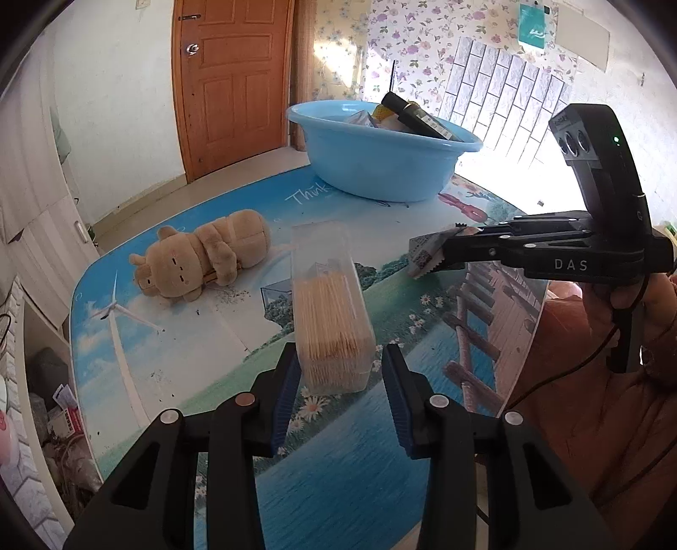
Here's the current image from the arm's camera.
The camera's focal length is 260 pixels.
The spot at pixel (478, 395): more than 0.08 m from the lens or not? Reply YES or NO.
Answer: YES.
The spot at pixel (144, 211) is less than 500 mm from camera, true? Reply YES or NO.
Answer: NO.
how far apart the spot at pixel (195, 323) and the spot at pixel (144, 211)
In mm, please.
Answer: About 1558 mm apart.
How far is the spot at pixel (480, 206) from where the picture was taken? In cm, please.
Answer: Looks like 33 cm.
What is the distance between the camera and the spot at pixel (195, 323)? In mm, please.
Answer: The spot at pixel (195, 323) sits about 168 mm away.
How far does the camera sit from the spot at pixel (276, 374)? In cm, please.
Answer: Close to 9 cm.
